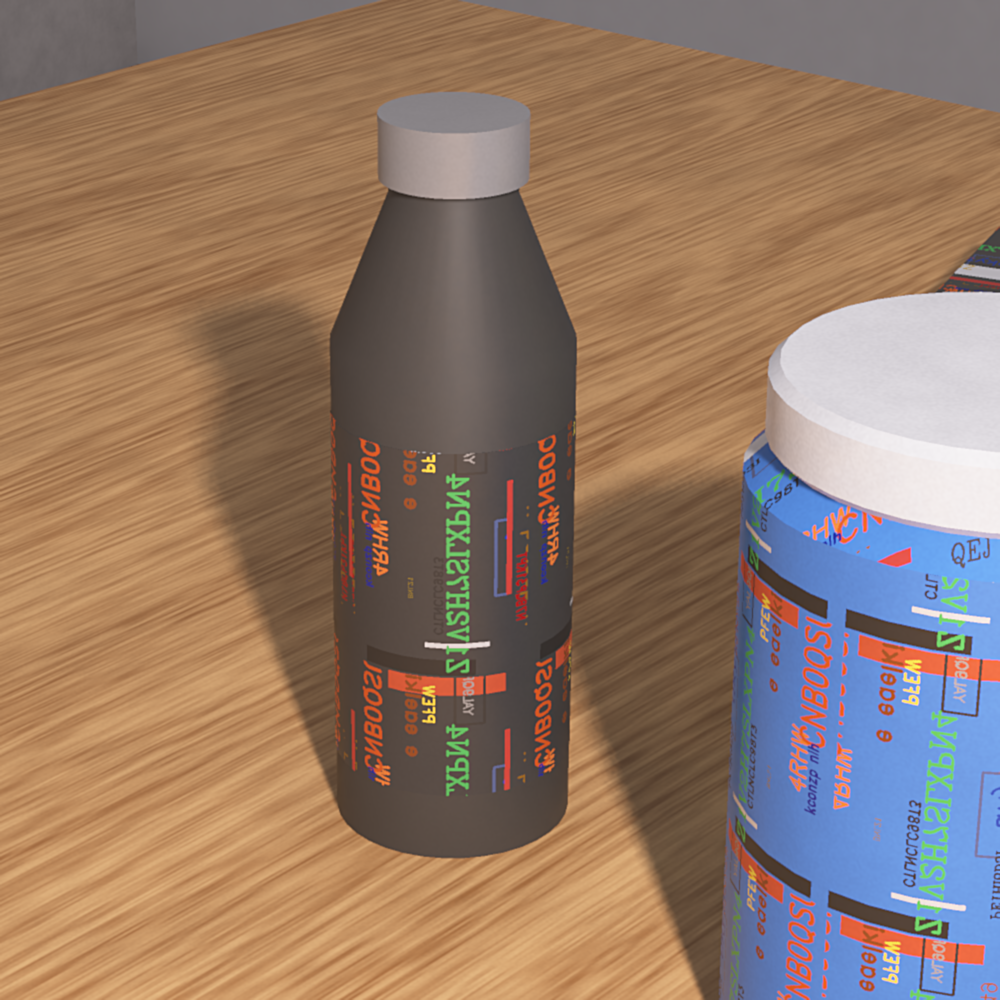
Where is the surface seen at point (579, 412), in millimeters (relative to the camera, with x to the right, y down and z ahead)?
(23, -25, 828)

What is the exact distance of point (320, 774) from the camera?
0.63m

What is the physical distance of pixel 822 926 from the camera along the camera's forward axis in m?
0.49

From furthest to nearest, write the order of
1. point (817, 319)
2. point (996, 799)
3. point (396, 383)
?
point (396, 383) → point (817, 319) → point (996, 799)

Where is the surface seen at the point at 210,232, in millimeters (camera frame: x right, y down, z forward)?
(-99, -92, 979)

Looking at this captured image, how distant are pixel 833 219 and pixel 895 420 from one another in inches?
21.43

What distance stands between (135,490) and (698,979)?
0.28 meters

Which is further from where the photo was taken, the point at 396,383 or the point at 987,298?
the point at 396,383

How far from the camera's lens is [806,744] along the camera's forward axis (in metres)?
0.48

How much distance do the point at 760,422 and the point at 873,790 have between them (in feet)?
1.16

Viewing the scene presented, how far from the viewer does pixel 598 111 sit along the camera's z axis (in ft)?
3.68

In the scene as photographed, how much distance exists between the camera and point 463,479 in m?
0.56

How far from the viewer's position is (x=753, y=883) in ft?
1.66

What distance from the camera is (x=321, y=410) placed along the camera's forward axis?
32.59 inches

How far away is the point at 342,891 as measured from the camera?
58.3 cm

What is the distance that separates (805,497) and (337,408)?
130 millimetres

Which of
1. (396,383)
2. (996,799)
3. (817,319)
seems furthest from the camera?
(396,383)

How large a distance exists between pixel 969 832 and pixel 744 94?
711 millimetres

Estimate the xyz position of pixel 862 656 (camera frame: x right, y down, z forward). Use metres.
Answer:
(0.059, 0.026, 0.468)

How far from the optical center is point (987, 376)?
48.1 cm

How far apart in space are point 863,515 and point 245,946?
0.17 meters

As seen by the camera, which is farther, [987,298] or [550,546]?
[550,546]

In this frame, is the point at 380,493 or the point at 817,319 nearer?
the point at 817,319
